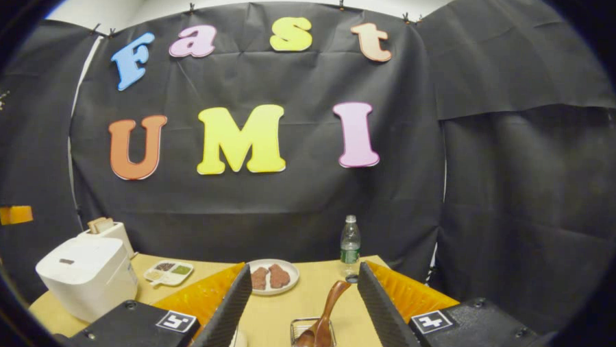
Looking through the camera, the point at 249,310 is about 0.45 m away.
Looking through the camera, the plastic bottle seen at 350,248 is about 0.63 m away.
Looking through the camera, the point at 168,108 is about 0.77 m away.
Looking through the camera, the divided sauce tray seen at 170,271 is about 0.58 m away.
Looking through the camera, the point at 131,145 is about 0.71 m away.
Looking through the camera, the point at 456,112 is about 0.78 m away.
